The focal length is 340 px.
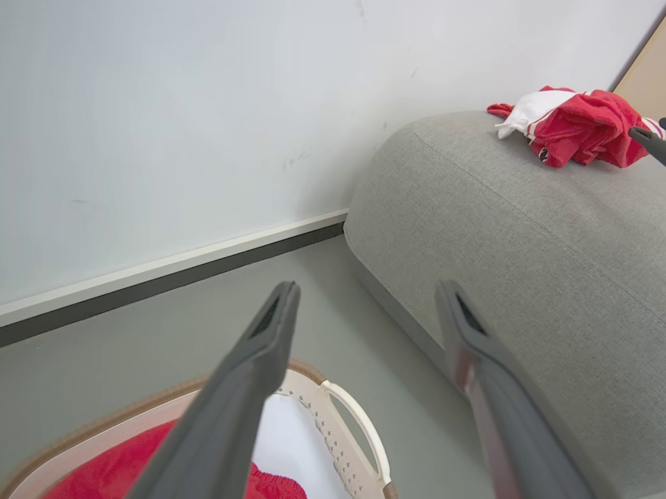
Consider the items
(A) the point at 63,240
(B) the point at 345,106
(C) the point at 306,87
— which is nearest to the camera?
(A) the point at 63,240

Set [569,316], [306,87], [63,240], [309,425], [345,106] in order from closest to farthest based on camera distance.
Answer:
1. [569,316]
2. [309,425]
3. [63,240]
4. [306,87]
5. [345,106]

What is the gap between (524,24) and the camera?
0.676 m

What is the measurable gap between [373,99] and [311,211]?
9.22 inches

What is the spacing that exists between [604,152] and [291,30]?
43.4cm

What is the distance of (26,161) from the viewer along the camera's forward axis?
35.5cm

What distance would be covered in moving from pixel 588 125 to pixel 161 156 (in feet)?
1.694

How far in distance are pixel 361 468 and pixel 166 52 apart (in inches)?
18.65

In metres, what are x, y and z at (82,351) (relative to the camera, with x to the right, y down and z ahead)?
(-0.347, 0.143, 0.480)

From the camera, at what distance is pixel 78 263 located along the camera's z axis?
46.1cm

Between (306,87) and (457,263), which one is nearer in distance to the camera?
(457,263)

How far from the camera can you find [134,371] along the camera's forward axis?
1.559ft

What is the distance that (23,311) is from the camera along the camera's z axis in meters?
0.441

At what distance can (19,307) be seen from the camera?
1.436ft

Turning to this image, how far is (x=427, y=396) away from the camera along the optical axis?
52.9 centimetres

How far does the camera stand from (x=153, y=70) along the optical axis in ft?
1.217

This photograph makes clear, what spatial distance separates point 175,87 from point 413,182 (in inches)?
12.02

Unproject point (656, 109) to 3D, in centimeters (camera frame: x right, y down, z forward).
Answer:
(110.2, -48.4, 104.6)

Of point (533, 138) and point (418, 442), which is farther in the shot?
point (418, 442)

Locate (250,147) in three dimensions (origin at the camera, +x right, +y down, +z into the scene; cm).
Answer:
(-11.7, -14.8, 50.4)

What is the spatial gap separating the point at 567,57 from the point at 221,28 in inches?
37.18

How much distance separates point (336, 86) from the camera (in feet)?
1.707

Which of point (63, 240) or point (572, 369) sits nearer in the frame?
point (572, 369)
